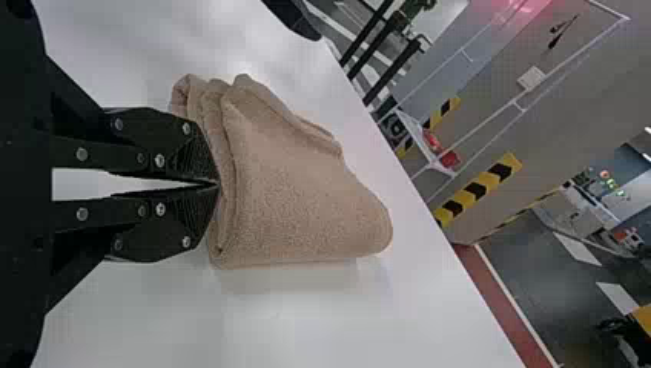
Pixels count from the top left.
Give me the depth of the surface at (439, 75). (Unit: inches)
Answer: 99 in from the camera.
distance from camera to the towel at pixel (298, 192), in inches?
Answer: I'd estimate 12 in.
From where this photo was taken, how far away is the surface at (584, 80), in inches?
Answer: 70 in.
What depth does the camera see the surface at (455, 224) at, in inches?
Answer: 96 in.
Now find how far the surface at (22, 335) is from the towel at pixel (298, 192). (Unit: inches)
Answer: About 8 in.
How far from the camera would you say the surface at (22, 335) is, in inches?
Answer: It's 4 in away.
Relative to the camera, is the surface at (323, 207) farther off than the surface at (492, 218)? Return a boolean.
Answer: False
